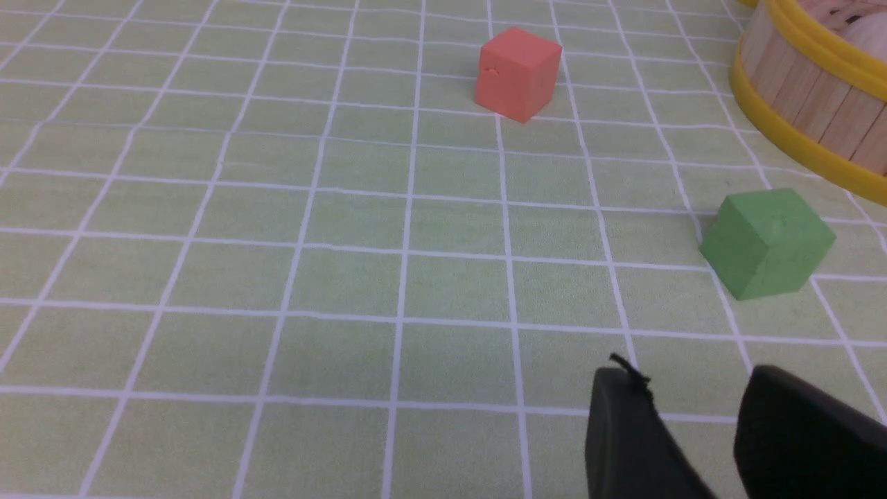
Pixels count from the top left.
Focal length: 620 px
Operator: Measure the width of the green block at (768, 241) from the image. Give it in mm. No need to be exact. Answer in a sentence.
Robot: A grasp on the green block at (768, 241) requires a jaw opening of about 49 mm.
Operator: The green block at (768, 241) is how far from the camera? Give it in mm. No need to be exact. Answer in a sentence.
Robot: The z-distance from the camera to the green block at (768, 241) is 261 mm.
